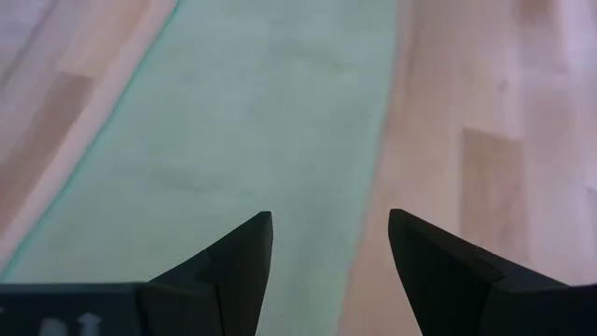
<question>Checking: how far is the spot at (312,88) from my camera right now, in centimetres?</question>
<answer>22.6 cm</answer>
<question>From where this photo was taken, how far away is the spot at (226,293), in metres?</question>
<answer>0.061 m</answer>
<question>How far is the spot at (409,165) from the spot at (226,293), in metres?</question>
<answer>0.173 m</answer>
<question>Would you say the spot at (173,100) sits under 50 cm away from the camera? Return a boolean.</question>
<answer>true</answer>
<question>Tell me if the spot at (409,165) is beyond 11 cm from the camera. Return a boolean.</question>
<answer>true</answer>
